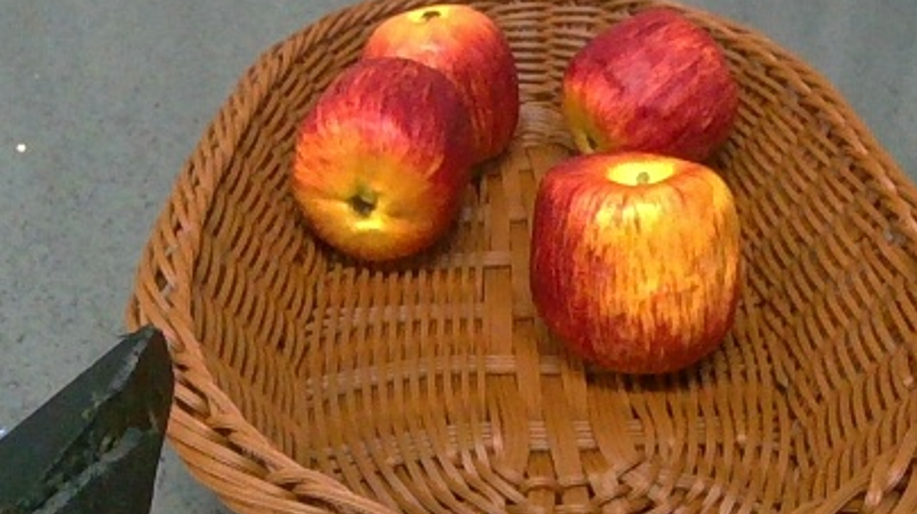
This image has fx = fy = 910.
In your own frame, how far and which ways do you need to move to touch the apple basket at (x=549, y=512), in m? Roughly 0.017 m right, 0.142 m down and 0.088 m forward.
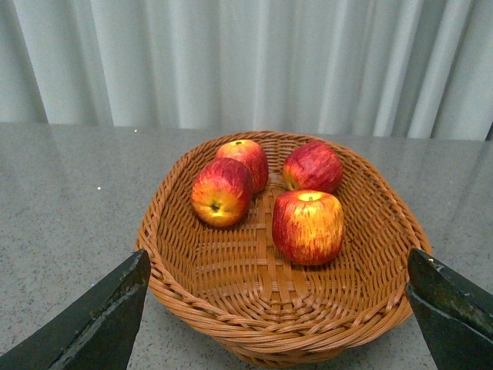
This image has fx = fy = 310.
In your own frame, how far and which ways do you need to move to touch the apple basket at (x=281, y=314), in m? Roughly 0.020 m right, 0.142 m down and 0.087 m forward.
